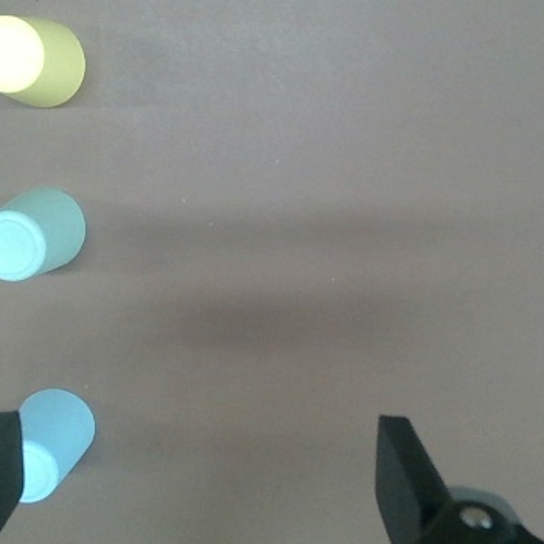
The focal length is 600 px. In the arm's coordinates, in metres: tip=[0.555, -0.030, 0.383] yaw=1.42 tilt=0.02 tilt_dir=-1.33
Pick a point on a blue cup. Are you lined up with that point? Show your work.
Blue cup: pixel (33, 235)
Going straight down, the gripper lands at: (237, 224)
Error right in the image: about -0.155 m
Error up in the image: about 0.005 m
Image right, in the arm's axes = (cos(yaw), sin(yaw)) = (cos(1.42), sin(1.42)) = (0.150, 0.989)
Image up, in the arm's axes = (-sin(yaw), cos(yaw)) = (-0.989, 0.150)
Move = error right * image right + error up * image up = -0.155 * (0.150, 0.989) + 0.005 * (-0.989, 0.150) = (-0.028, -0.153) m
Goal = tip + move = (0.555, -0.030) + (-0.028, -0.153) = (0.527, -0.183) m
Length of the move = sqrt((-0.028)^2 + (-0.153)^2) = 0.156 m
Lined up (within 0.02 m)? 0.156 >= 0.02, so no
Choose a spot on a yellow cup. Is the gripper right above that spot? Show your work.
Yellow cup: pixel (30, 59)
Going straight down, the gripper lands at: (237, 224)
Error right in the image: about -0.150 m
Error up in the image: about 0.137 m
Image right, in the arm's axes = (cos(yaw), sin(yaw)) = (cos(1.42), sin(1.42)) = (0.150, 0.989)
Image up, in the arm's axes = (-sin(yaw), cos(yaw)) = (-0.989, 0.150)
Move = error right * image right + error up * image up = -0.150 * (0.150, 0.989) + 0.137 * (-0.989, 0.150) = (-0.158, -0.128) m
Goal = tip + move = (0.555, -0.030) + (-0.158, -0.128) = (0.397, -0.158) m
Length of the move = sqrt((-0.158)^2 + (-0.128)^2) = 0.203 m
Lined up (within 0.02 m)? 0.203 >= 0.02, so no
